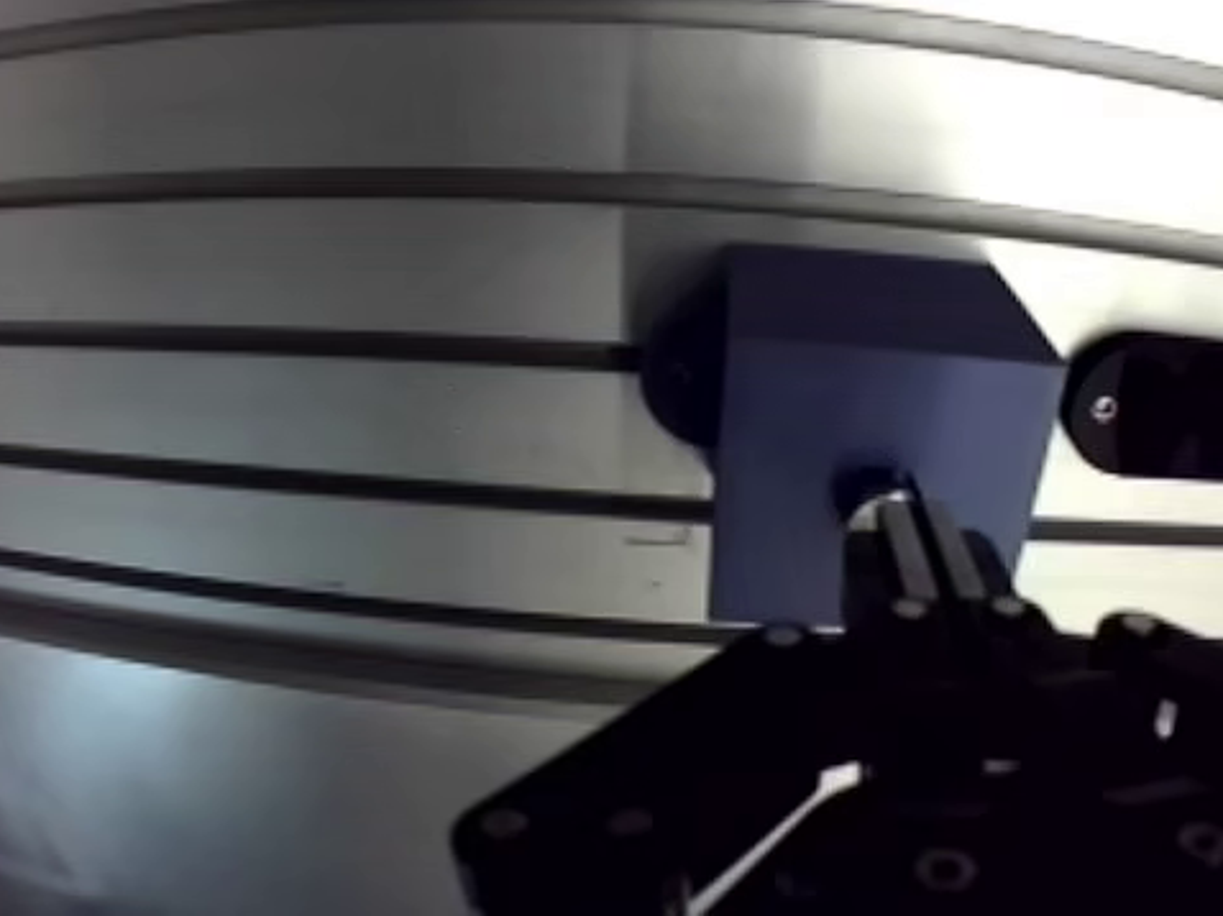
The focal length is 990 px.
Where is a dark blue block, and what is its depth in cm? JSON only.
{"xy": [891, 372], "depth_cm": 20.7}
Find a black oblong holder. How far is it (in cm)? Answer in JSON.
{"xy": [1201, 410], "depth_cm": 25.5}
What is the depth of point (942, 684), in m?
0.114
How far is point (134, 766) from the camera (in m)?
0.356
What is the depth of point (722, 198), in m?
0.264
